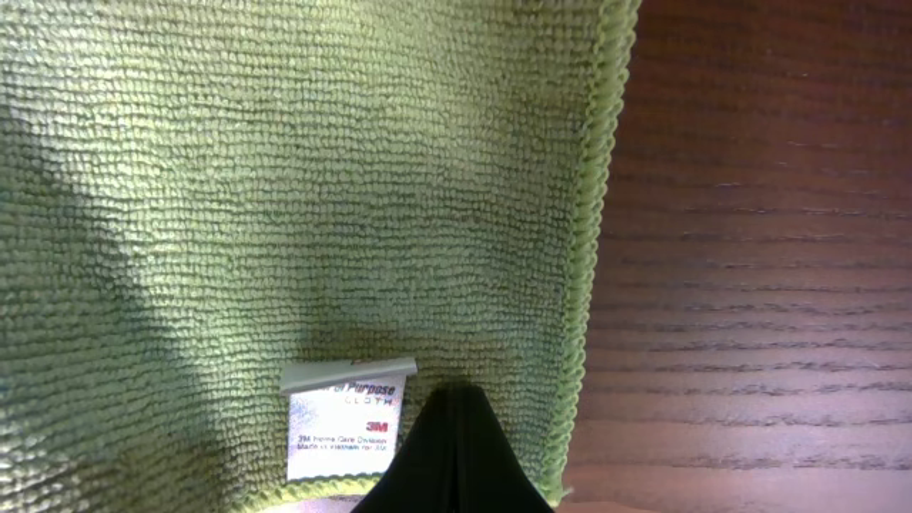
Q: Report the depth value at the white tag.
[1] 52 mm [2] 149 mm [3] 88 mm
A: [3] 88 mm
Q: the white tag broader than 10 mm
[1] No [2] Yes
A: [2] Yes
